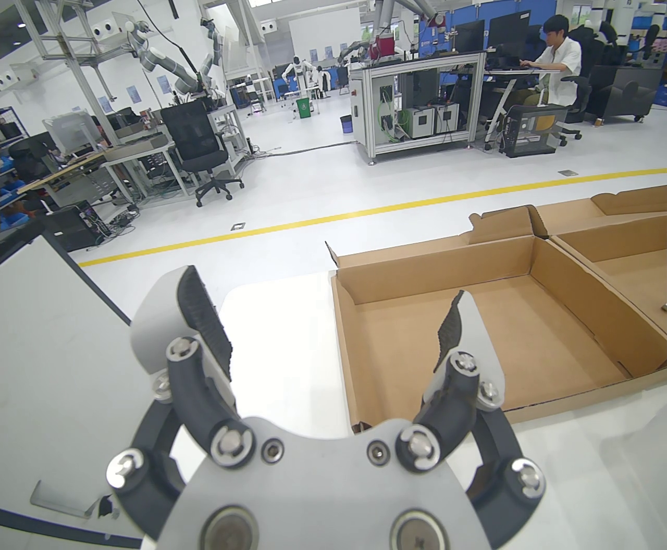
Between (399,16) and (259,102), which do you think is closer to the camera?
(399,16)

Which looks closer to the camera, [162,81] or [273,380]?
[273,380]

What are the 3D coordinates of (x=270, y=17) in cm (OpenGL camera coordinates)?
(-117.8, 566.3, -502.9)

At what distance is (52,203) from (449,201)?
4.138 meters

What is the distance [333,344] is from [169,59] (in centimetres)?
377.1

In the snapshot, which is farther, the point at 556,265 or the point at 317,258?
the point at 317,258

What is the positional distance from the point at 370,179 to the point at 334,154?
112.0cm

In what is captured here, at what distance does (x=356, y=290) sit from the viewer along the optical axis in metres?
0.397

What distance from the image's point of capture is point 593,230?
351mm

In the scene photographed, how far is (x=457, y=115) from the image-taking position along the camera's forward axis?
285.6 cm

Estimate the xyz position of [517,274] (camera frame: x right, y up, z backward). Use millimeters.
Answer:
(310, 6, -390)

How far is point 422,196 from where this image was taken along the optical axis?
216.6 centimetres

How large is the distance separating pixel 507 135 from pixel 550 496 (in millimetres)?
3332

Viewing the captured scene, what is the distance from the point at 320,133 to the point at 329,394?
4.876m

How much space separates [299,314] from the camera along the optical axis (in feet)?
1.394

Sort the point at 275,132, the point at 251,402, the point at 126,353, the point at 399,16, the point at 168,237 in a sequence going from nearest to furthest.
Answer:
the point at 251,402
the point at 126,353
the point at 168,237
the point at 399,16
the point at 275,132

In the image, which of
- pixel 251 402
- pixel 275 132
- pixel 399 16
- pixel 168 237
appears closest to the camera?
pixel 251 402

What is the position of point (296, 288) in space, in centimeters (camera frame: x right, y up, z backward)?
(-5.3, -1.9, -47.6)

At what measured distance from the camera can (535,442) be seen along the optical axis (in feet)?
0.741

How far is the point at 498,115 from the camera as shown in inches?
104.54

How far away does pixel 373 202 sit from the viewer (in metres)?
2.230

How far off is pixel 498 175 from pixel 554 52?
4.755ft

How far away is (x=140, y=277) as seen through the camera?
195.6cm
